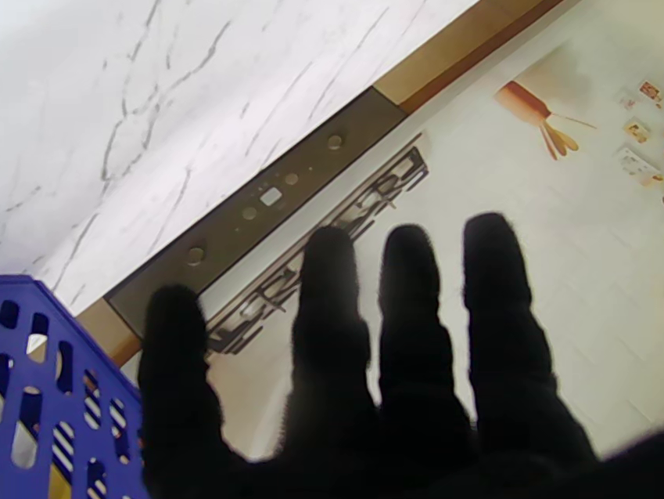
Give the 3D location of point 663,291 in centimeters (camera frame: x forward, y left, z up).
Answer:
(46.2, -37.0, -4.6)

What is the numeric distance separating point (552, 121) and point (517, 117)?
0.147 feet

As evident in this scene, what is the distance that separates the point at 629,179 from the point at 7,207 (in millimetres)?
597

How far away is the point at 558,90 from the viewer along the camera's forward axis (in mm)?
524

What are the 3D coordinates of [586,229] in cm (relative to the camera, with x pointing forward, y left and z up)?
(48.1, -29.3, 2.3)

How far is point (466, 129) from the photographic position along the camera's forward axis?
50.3 cm

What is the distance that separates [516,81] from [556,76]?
0.056m

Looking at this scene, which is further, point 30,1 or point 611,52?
point 611,52

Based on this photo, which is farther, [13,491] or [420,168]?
[420,168]

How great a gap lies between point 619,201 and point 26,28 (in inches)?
21.97

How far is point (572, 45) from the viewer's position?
21.37 inches

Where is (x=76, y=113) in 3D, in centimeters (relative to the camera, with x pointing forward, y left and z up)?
(22.5, 13.2, 7.0)

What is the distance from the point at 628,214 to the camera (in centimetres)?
48.5

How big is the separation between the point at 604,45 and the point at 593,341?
1.268 ft

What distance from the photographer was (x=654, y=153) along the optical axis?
508mm

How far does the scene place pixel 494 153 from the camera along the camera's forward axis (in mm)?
499

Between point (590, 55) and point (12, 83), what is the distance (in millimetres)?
617

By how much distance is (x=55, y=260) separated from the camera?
1.043ft

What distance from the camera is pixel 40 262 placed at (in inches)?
11.95

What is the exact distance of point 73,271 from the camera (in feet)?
1.151

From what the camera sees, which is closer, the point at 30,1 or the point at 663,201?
the point at 30,1
